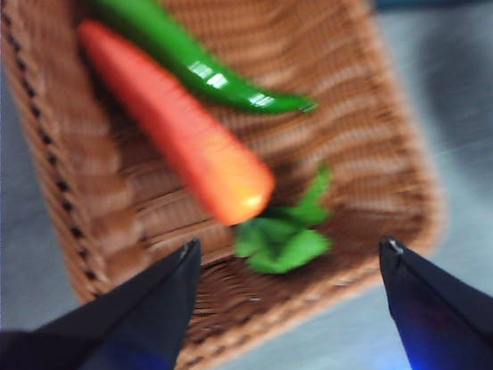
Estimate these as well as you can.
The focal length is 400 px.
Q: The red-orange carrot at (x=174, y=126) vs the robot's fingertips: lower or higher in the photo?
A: Higher.
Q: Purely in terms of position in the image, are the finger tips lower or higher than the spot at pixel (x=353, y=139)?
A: Lower.
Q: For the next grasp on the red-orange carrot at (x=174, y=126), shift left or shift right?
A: Left.
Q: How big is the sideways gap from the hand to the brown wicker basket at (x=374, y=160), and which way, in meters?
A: Right by 0.053 meters.
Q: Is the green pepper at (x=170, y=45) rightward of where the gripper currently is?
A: No.
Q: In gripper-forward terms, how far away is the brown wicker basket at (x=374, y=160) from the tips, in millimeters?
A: 129 millimeters.
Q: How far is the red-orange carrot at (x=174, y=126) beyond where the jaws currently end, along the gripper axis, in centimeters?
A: 9.8 centimeters.
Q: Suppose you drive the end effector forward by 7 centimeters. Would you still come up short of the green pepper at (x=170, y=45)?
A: Yes.
